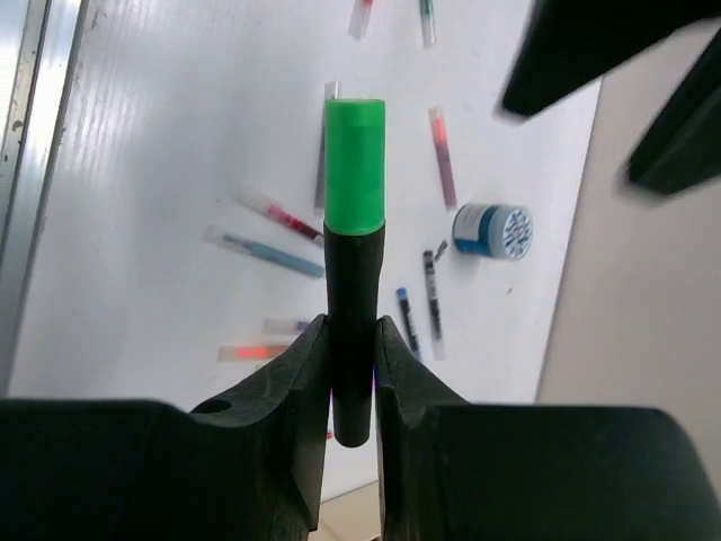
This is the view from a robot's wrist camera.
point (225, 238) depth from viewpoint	36cm
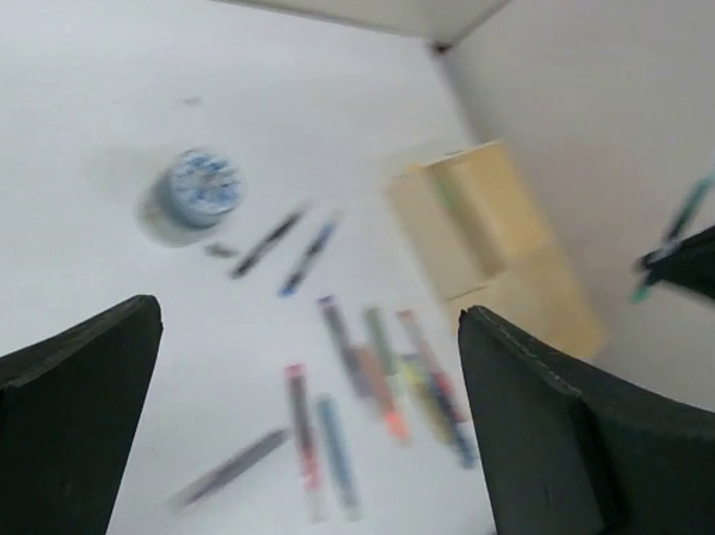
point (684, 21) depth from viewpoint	75cm
